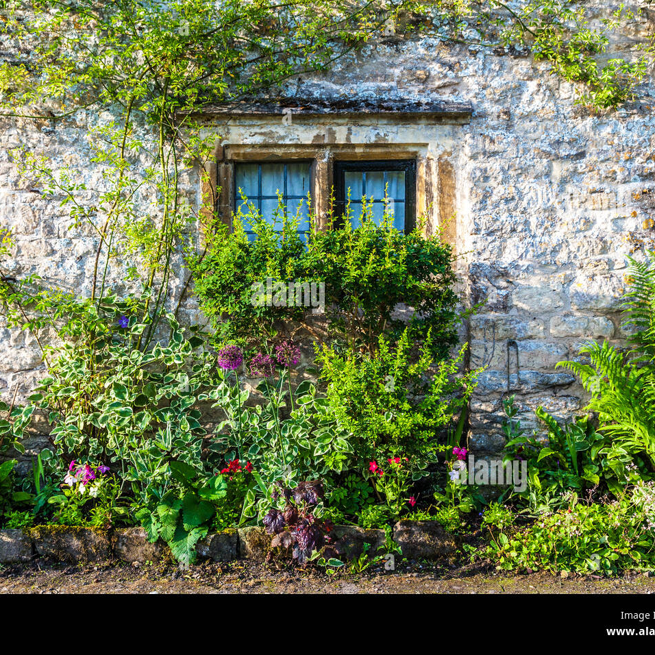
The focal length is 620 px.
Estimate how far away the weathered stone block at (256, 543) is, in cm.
358.0
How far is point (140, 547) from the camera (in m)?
3.64
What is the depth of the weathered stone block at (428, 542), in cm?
362.3
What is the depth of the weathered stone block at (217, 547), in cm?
360.2
